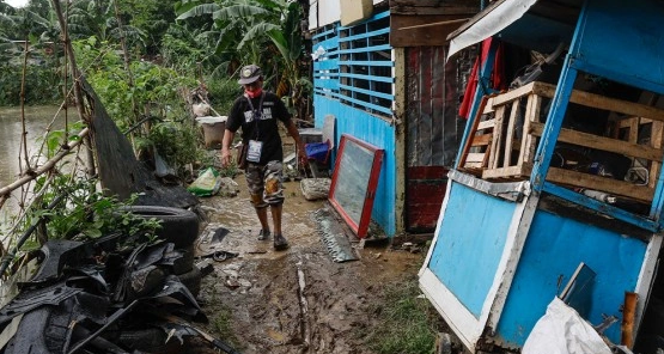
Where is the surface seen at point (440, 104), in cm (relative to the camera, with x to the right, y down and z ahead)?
(120, -80, 593)

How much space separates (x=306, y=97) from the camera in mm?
15200

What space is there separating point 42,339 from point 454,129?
452 centimetres

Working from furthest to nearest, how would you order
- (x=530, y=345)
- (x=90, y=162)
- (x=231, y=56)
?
(x=231, y=56), (x=90, y=162), (x=530, y=345)

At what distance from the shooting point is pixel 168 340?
339cm

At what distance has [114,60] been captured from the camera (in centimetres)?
842

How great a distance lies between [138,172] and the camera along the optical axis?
6563 millimetres

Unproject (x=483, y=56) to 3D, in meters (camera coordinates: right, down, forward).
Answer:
(1.33, -1.05, 4.70)

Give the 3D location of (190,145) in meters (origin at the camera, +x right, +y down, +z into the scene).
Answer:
(-2.50, -0.56, 9.56)

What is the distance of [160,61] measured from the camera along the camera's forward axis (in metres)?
23.3

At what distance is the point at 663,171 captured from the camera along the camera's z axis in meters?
3.23

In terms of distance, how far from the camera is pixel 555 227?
321 centimetres

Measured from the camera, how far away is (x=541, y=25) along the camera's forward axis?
4.16 metres

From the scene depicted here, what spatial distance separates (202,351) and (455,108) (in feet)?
12.0

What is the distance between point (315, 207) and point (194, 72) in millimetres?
10045

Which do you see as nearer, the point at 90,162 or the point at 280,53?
the point at 90,162

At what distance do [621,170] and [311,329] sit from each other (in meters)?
2.62

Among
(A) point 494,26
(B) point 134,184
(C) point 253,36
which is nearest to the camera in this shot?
(A) point 494,26

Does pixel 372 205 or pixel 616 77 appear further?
pixel 372 205

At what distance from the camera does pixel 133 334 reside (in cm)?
336

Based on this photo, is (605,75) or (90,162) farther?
(90,162)

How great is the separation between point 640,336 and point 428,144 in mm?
2999

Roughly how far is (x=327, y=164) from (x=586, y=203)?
22.0 ft
